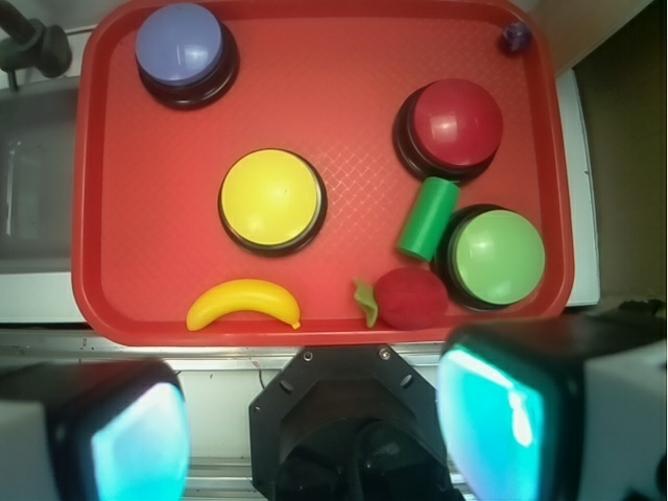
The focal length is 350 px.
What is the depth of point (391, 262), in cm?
28.4
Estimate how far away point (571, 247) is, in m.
0.28
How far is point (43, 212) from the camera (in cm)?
28.1
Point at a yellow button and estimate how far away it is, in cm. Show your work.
Location: (271, 198)
Endpoints: (220, 197), (320, 197)
Size in pixels = 320 - 220 = 100 px
Real size ≈ 7.4 cm
Depth = focal length × real size / size in pixels = 350 × 7.4 / 100 = 25.9 cm
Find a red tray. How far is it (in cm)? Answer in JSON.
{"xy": [344, 42], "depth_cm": 29.2}
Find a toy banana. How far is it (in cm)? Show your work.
Location: (242, 303)
Endpoints: (191, 305), (296, 303)
Size in pixels = √((296 - 191)² + (305 - 303)²) = 105 px
Real size ≈ 8.1 cm
Depth = focal length × real size / size in pixels = 350 × 8.1 / 105 = 27.0 cm
